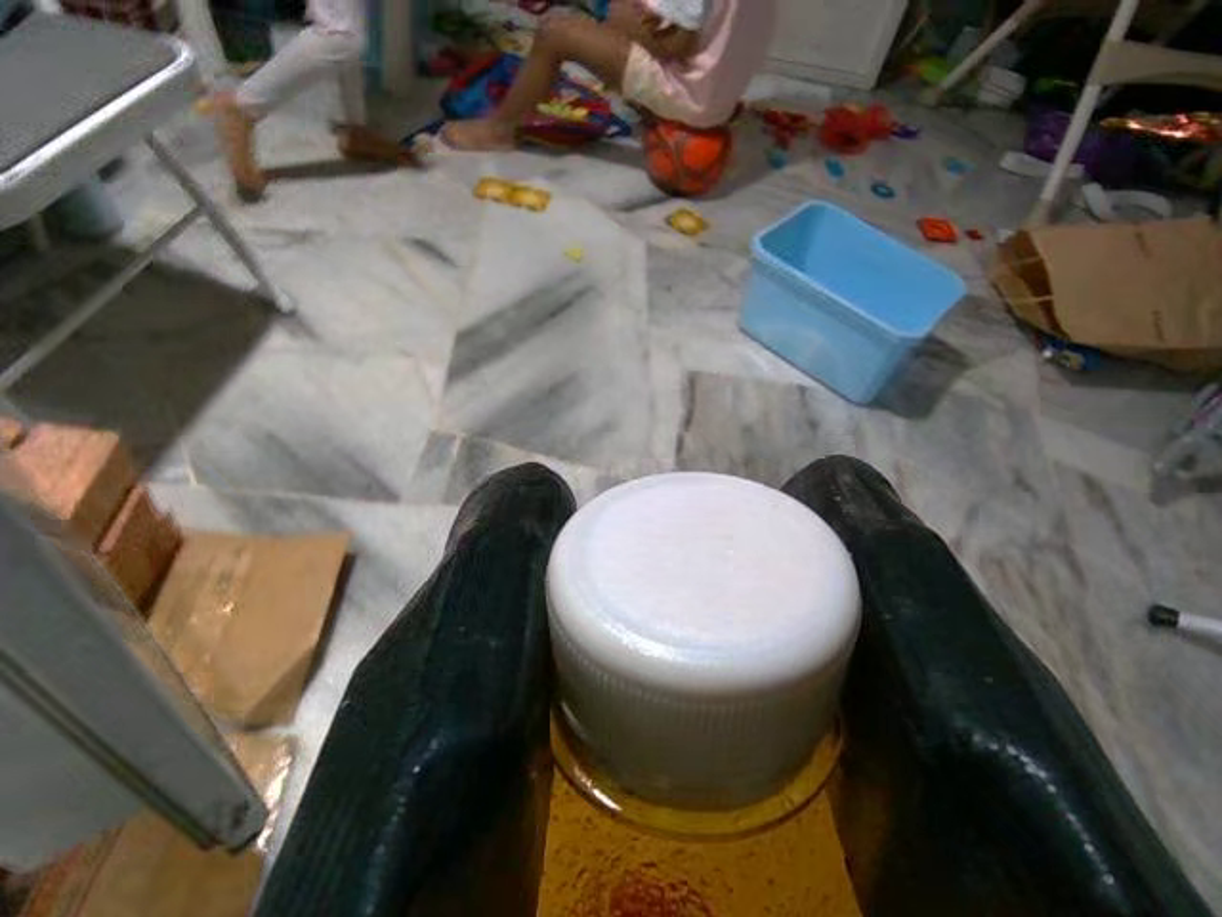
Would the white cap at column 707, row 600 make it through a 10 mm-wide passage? no
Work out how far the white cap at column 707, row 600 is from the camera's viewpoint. 6.2 cm
